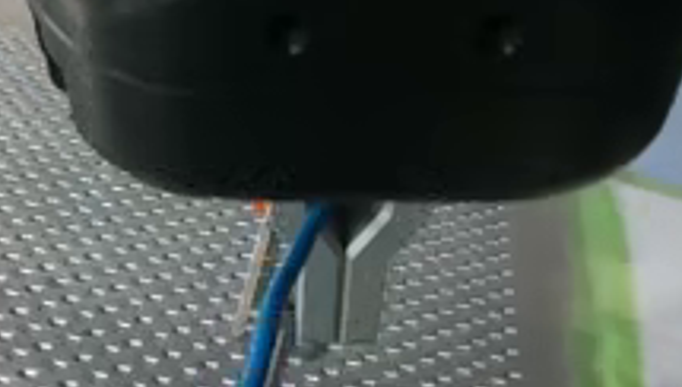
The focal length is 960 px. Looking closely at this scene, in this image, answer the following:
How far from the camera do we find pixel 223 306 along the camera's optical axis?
0.519 meters

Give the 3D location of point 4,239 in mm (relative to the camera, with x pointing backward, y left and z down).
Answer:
(-518, 185, 25)

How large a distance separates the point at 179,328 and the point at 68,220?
10.5 centimetres

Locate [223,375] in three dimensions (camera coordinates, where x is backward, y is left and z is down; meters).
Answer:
(-0.472, 0.058, 0.091)

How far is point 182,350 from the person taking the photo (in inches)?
18.91

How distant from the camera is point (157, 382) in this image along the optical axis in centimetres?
46.0

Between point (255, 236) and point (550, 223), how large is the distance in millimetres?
224

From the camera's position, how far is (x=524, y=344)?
0.559m

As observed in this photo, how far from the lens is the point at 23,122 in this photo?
62.6 cm

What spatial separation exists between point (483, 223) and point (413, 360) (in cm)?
16.9

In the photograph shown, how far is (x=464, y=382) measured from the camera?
0.517 metres

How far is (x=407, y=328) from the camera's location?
0.544 meters

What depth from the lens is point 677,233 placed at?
0.731 m

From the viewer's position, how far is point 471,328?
559mm

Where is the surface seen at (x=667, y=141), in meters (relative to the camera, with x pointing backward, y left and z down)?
(-0.856, -0.278, -0.043)

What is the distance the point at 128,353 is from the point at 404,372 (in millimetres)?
147

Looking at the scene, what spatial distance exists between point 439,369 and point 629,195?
0.313 m

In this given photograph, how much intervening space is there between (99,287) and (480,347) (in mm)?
215
